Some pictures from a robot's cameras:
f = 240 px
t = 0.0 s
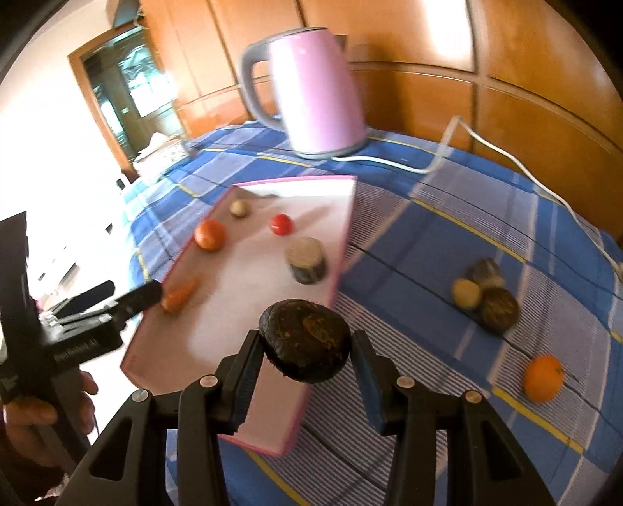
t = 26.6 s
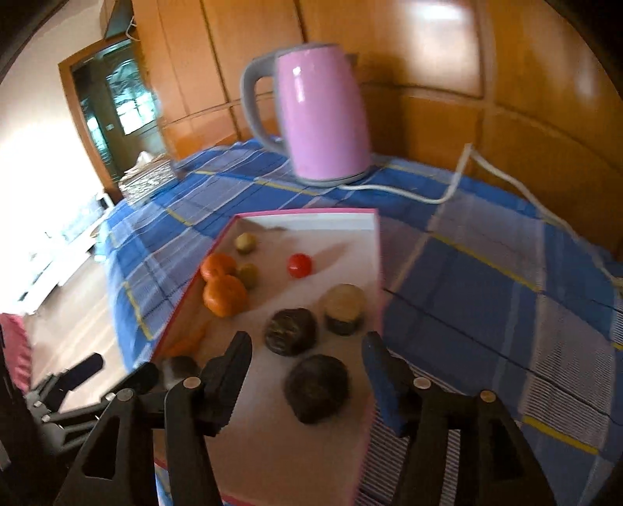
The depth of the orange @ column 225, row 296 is 21 cm.
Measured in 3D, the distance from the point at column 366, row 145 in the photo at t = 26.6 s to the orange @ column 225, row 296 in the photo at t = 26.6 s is 32 cm.
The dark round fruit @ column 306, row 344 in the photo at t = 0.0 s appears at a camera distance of 10 cm.
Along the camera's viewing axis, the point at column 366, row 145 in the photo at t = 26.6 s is 34 cm out.
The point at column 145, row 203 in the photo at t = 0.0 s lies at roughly 50 cm from the camera.
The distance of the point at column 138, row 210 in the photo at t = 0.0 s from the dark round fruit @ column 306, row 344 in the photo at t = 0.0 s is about 60 cm.
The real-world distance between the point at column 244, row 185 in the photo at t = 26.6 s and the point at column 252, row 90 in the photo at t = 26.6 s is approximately 20 cm.
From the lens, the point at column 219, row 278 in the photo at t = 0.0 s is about 26 cm away.
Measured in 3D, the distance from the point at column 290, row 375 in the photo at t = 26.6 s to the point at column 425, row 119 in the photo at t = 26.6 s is 47 cm.
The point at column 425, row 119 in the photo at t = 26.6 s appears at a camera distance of 35 cm.
